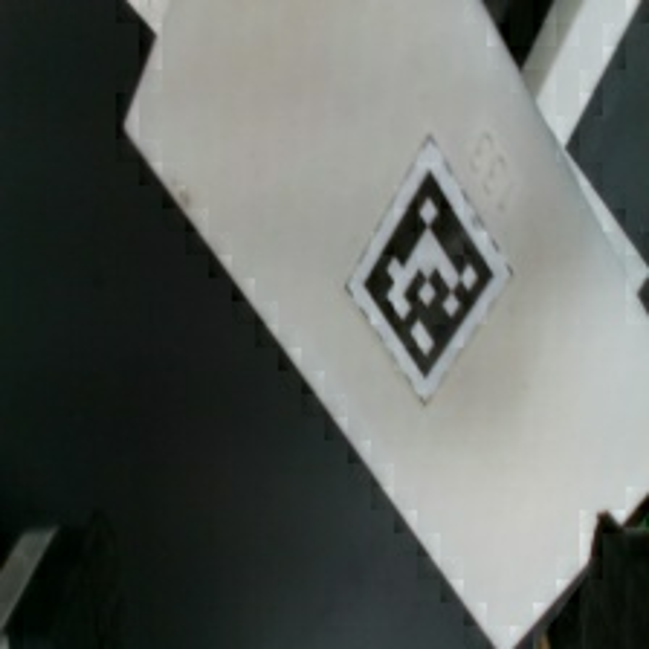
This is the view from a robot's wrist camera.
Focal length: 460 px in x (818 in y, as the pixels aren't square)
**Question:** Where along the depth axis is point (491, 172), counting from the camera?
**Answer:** 93mm.

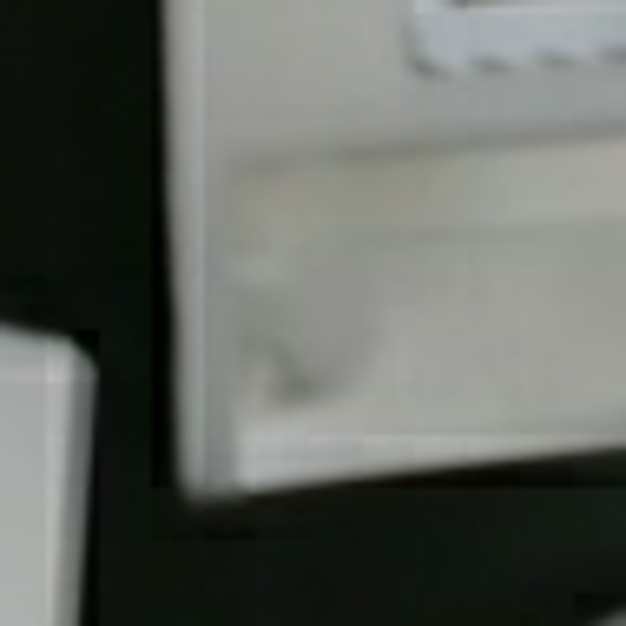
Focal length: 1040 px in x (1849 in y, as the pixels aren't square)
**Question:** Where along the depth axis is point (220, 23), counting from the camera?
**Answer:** 73mm.

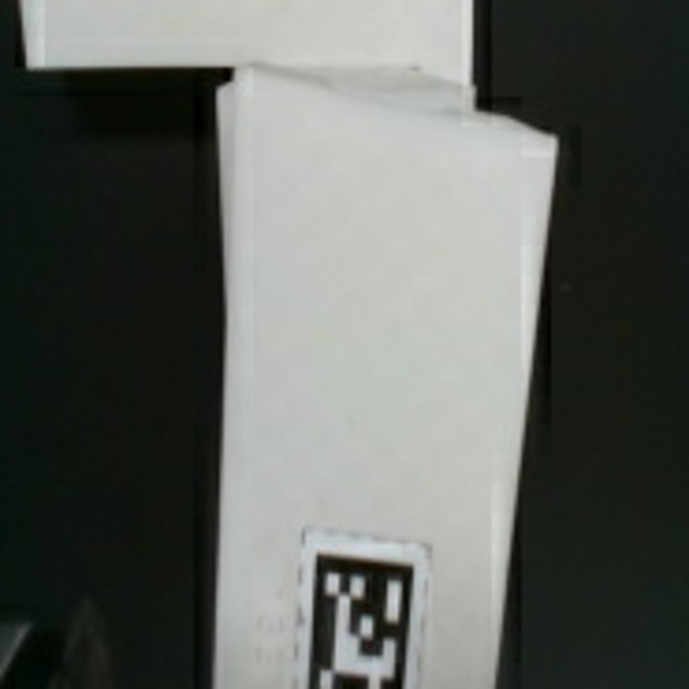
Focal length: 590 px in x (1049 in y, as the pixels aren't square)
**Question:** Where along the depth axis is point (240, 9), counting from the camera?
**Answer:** 233mm.

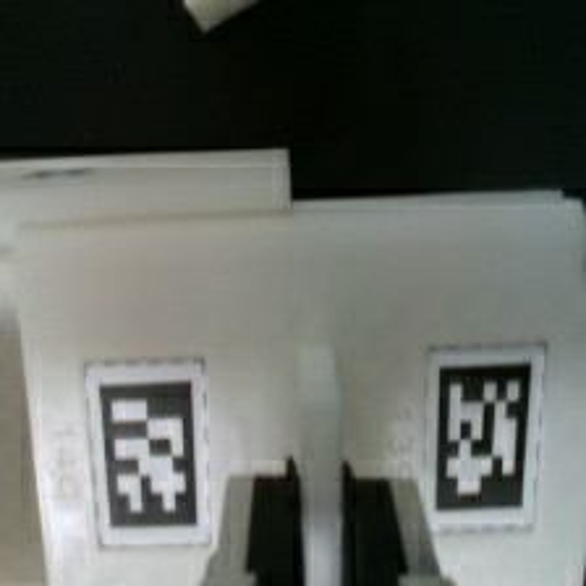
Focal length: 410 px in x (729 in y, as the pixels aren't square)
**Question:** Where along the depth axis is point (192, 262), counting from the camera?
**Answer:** 87mm.

